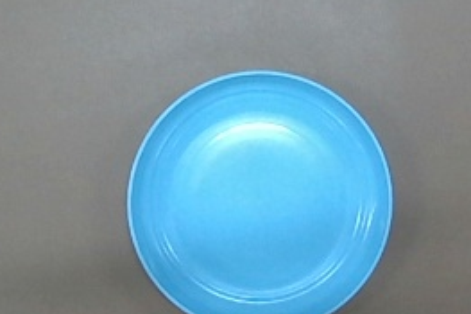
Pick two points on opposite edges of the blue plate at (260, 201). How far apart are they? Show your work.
Physical size ≈ 19.8 cm
Edges: (128, 202), (393, 202)
Apparent size = 393 − 128 = 265 px
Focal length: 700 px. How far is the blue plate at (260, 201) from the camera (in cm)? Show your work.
Depth = focal length × physical size ÷ apparent size = 700 × 19.8 ÷ 265 = 52.3 cm
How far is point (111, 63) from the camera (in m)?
0.532
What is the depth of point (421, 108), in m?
0.542
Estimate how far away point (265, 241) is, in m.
0.538
